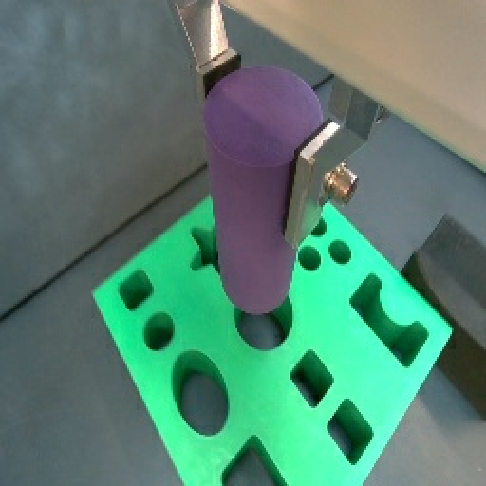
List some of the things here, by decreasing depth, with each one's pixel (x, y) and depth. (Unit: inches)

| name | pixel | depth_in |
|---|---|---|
| dark gray block | [448, 270] | 13.1 |
| green shape sorter board | [357, 346] | 9.9 |

